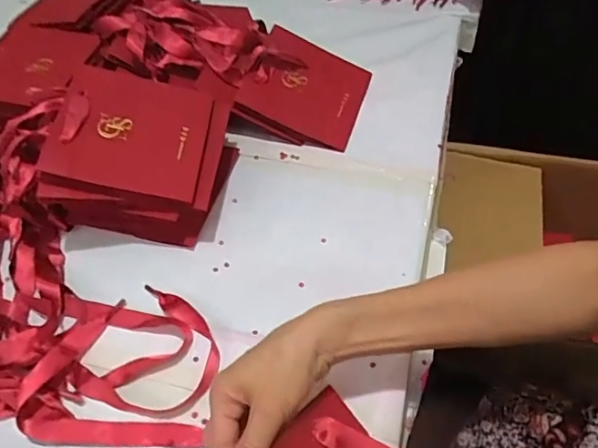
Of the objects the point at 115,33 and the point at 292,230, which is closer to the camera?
the point at 292,230

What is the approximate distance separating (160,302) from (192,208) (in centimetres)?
9.6

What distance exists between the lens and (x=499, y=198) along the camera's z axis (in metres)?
0.88

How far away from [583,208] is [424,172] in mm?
444

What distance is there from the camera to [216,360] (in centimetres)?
47.0

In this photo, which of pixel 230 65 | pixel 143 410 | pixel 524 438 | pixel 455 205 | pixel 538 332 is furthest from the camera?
pixel 455 205

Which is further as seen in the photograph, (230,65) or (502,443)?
(230,65)

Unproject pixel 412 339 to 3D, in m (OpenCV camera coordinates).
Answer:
(0.082, 0.083, 0.380)

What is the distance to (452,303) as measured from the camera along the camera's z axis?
38.0 centimetres

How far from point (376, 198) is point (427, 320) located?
0.697 feet

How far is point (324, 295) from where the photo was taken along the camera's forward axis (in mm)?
516

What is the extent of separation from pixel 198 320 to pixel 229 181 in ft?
0.57

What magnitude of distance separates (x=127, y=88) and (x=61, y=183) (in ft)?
0.42

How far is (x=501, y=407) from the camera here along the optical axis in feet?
1.72

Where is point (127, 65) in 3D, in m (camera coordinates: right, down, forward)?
(-0.201, -0.186, 0.613)

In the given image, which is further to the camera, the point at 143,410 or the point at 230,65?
the point at 230,65

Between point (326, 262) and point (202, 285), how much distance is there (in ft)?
0.41

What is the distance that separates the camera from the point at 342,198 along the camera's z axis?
1.855 feet

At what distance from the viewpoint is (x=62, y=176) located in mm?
475

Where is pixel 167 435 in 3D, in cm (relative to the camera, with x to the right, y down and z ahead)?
(-10.8, 17.4, 43.1)

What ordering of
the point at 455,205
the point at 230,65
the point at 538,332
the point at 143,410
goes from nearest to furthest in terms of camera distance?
1. the point at 538,332
2. the point at 143,410
3. the point at 230,65
4. the point at 455,205

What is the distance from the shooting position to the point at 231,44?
0.63 meters

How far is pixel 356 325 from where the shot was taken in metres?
0.37
